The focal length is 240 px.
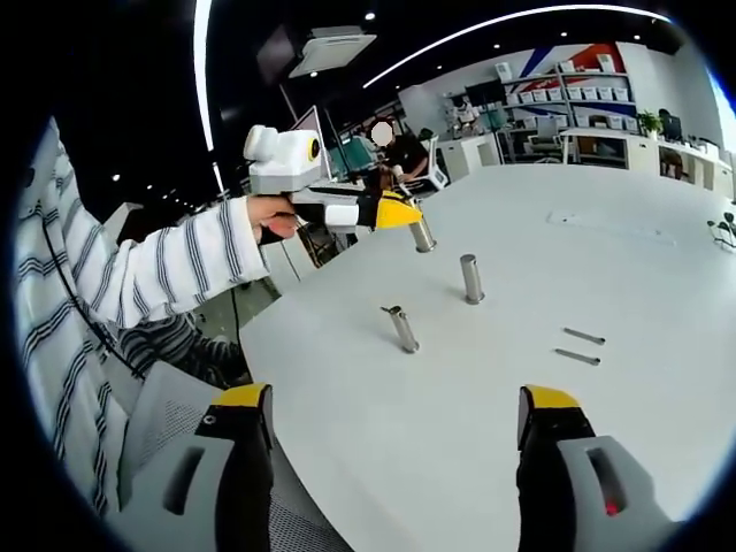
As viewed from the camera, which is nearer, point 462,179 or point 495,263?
point 495,263

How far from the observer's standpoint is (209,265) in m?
0.214

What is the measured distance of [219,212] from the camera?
211 millimetres

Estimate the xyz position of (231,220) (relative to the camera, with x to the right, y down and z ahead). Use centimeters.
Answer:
(-15.9, -6.4, 21.3)

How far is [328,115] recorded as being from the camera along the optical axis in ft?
5.432

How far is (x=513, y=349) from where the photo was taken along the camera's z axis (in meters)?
0.222

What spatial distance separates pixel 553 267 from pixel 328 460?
1.233 ft

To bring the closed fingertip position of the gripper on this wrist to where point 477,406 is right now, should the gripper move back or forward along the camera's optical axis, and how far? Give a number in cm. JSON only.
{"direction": "forward", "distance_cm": 6.3}

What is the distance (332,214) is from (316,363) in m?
0.205

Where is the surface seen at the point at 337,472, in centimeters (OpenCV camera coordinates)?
(-4.3, 17.8, 17.3)

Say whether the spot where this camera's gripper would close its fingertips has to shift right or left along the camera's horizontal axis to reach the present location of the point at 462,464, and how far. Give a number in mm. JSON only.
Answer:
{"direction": "right", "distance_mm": 60}

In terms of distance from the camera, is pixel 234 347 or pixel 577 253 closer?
pixel 577 253

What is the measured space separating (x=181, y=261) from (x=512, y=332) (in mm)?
377

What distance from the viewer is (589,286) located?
0.233m

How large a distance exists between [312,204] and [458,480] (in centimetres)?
27.3

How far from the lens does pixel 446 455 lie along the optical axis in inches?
6.28

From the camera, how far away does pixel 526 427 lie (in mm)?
78

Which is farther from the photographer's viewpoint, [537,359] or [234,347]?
[234,347]

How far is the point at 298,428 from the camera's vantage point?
0.229 metres

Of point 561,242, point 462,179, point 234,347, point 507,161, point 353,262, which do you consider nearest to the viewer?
point 561,242

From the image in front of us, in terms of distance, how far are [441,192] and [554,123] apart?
4.834 metres

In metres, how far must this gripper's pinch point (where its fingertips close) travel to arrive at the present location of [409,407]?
0.111

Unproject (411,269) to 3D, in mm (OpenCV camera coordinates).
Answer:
(49, -21, 435)

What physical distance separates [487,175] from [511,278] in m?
0.706

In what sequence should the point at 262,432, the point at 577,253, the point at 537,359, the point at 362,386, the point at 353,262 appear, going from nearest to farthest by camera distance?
the point at 262,432, the point at 537,359, the point at 362,386, the point at 577,253, the point at 353,262

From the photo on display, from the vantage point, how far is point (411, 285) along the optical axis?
392 mm

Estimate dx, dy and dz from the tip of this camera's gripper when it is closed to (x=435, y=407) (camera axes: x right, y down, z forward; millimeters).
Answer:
(45, 57, 79)
